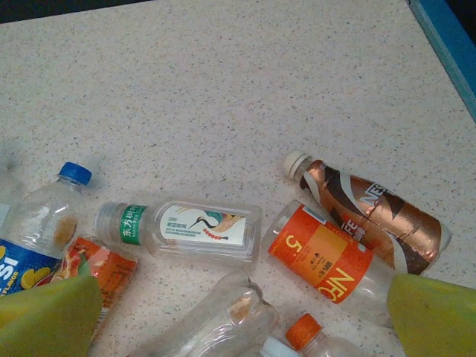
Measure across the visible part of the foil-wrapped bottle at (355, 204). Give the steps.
Physical size ~ 16.2 cm
Edge pixels: (286, 158), (436, 258)
Size in the image = sqrt((436 - 286)**2 + (258 - 158)**2) = 180 px
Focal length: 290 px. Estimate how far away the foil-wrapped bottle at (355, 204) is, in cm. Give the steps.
Depth = focal length * physical size / size in the image = 290 * 16.2 / 180 = 26.1 cm
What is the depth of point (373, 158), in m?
0.341
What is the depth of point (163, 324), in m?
0.283
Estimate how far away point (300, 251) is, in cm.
25.0
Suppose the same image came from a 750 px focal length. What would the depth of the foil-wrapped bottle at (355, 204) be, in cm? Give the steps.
Depth = focal length * physical size / size in the image = 750 * 16.2 / 180 = 67.5 cm
